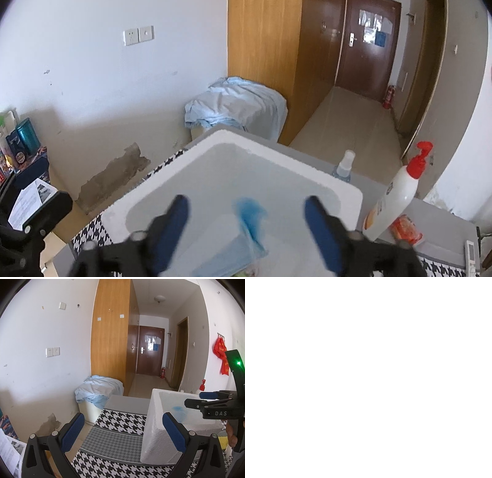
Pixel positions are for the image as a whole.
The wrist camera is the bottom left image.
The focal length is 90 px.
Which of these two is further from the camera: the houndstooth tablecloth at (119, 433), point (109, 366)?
Looks like point (109, 366).
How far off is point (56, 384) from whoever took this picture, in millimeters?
818 millimeters, roughly.
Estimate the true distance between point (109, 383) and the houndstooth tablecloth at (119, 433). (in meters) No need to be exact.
approx 1.03 meters
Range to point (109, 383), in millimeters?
It's roughly 1303 millimeters from the lens.
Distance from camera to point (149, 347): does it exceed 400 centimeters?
no
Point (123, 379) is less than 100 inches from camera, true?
yes
